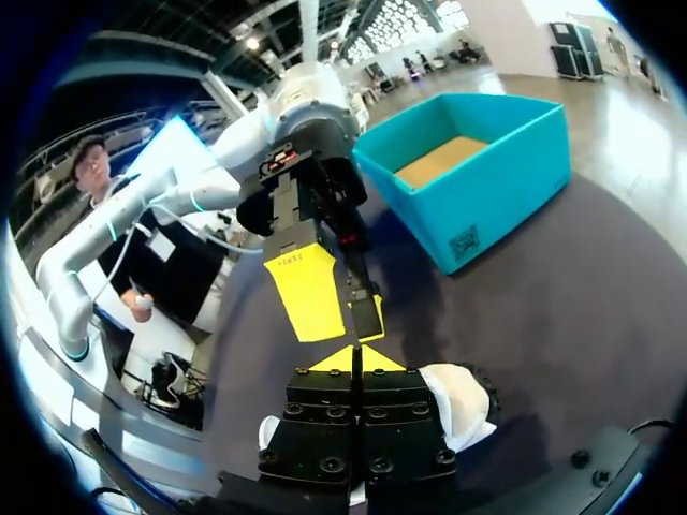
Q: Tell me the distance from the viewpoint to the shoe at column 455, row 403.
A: 10.8 cm.
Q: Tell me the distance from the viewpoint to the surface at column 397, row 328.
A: 28.7 cm.
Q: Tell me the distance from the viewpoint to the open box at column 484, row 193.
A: 21.9 cm.
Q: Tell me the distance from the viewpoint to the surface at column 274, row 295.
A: 51.7 cm.
